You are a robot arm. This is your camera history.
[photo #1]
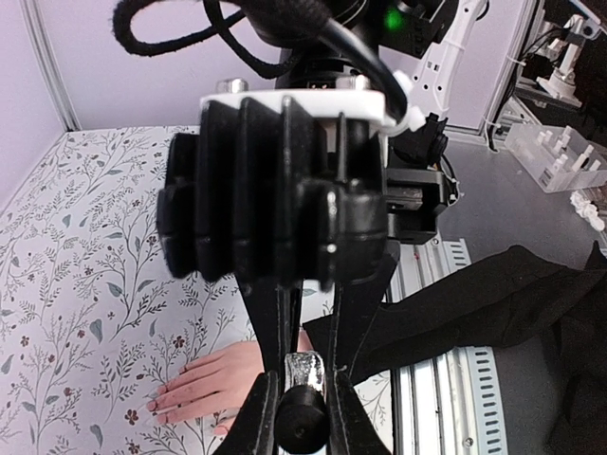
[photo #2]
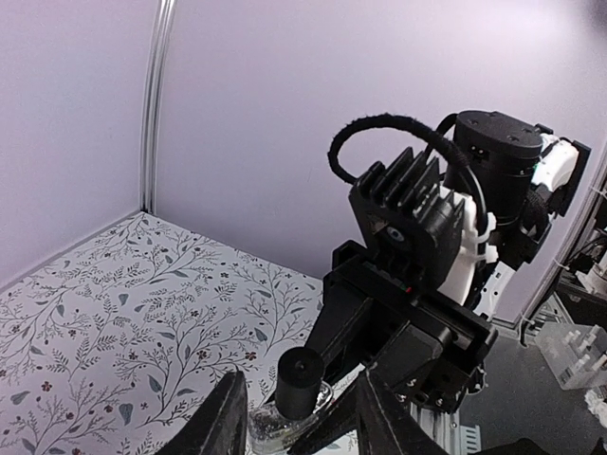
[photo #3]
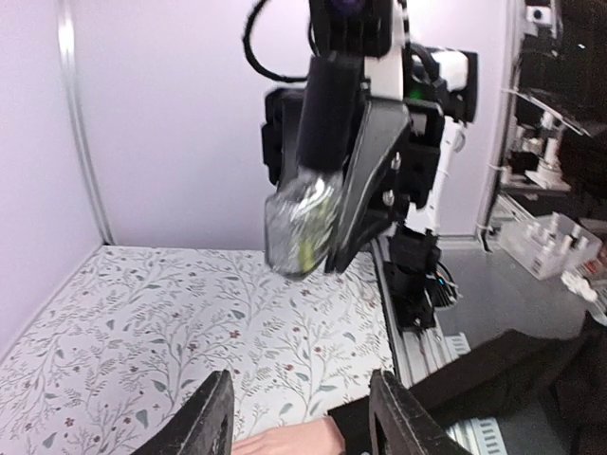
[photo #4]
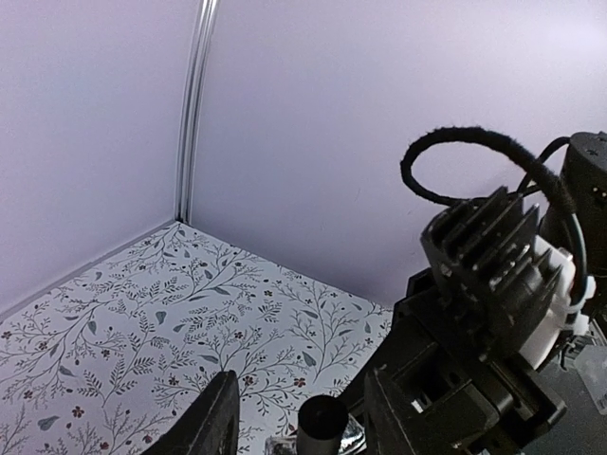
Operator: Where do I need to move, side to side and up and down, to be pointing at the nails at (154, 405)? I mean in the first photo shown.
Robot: left 14.4 cm, down 18.6 cm
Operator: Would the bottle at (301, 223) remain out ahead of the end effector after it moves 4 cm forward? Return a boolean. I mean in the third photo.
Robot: false
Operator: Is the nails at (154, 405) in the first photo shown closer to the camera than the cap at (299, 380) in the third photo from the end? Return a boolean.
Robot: false
